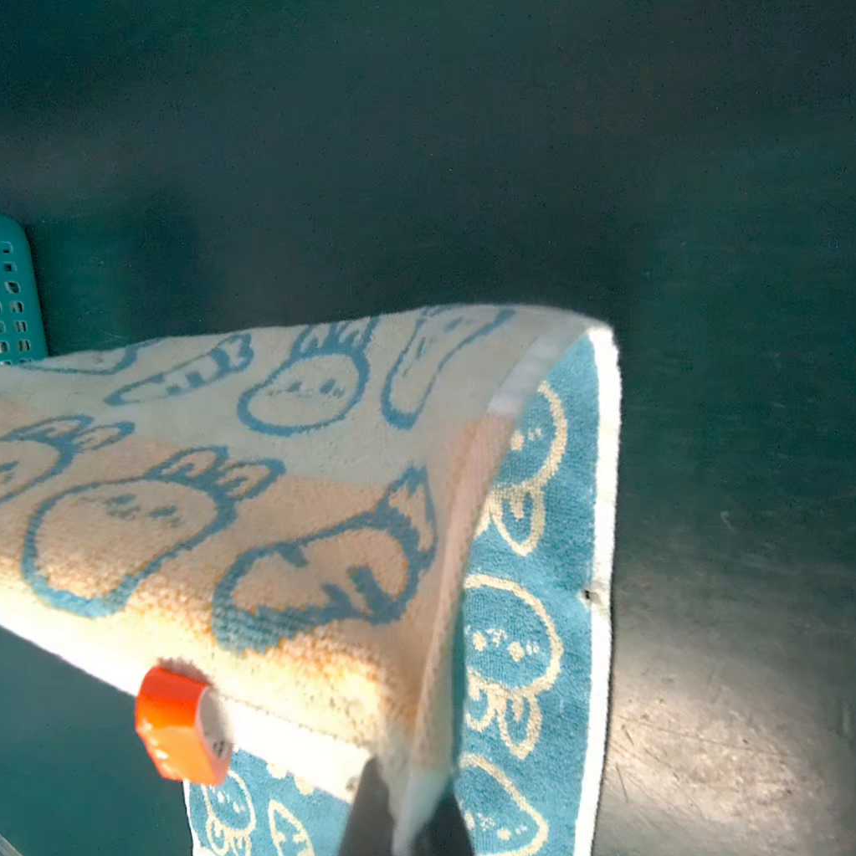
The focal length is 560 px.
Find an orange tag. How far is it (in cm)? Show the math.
Position in the image: (187, 755)
Edges: (158, 665), (198, 783)
Apparent size = √((198 - 158)² + (783 - 665)²) = 125 px
Real size ≈ 2.5 cm
Distance = focal length × real size / apparent size = 560 × 2.5 / 125 = 11.2 cm
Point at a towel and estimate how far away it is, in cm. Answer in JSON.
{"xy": [215, 504], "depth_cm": 13.1}
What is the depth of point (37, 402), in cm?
19.1
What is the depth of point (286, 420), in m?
0.161
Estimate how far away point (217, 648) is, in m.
0.104
